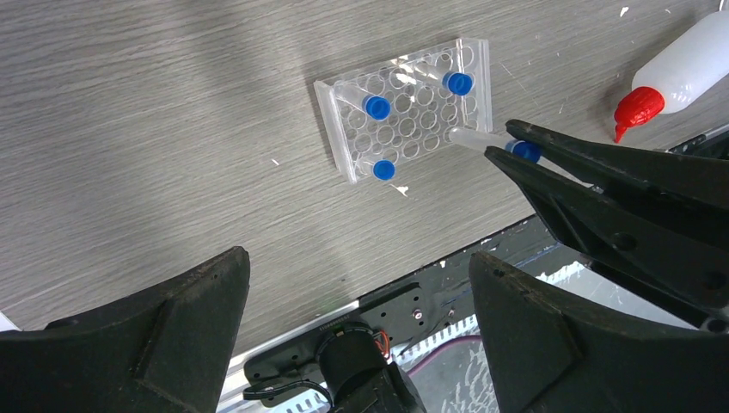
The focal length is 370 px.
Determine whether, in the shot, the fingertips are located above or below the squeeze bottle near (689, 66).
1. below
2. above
1.
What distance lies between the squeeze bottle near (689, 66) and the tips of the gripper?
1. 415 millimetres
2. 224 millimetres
1.
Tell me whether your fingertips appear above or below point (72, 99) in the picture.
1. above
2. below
2.
